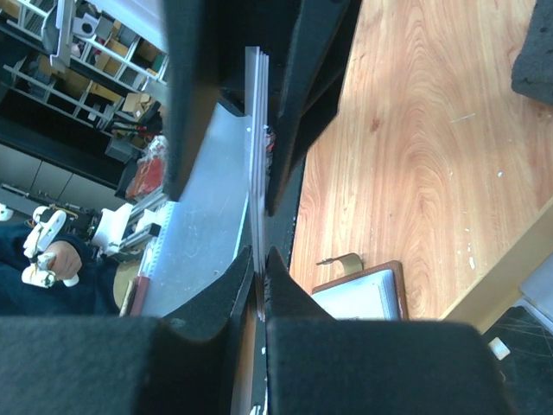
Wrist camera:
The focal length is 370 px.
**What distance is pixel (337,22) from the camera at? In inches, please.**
Its depth is about 5in.

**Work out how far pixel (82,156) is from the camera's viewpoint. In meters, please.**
The depth is 4.12m.

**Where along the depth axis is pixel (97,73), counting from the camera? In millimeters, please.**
Pixel (97,73) sits about 4124mm away.

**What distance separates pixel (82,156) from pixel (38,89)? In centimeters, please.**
~92cm

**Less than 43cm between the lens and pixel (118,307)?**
nope

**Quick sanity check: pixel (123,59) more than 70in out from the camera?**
yep

